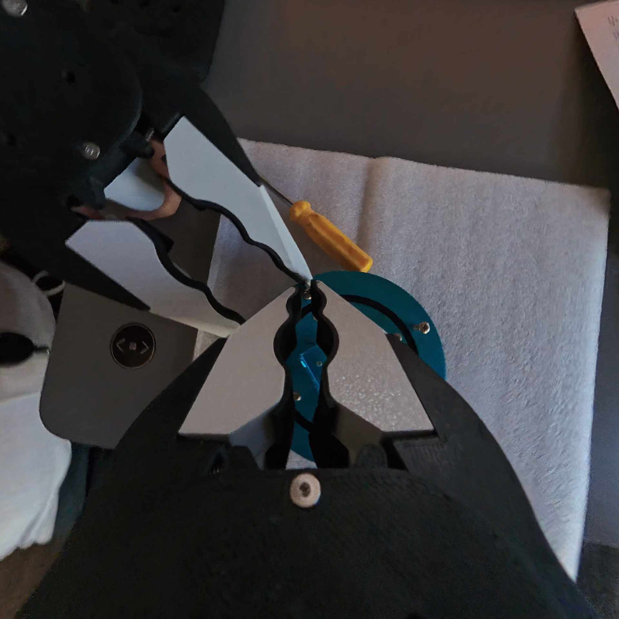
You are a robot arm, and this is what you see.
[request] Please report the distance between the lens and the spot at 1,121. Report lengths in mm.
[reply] 91 millimeters
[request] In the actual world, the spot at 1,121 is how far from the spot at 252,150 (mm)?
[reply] 140 millimeters
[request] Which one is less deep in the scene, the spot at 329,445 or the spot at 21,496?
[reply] The spot at 329,445
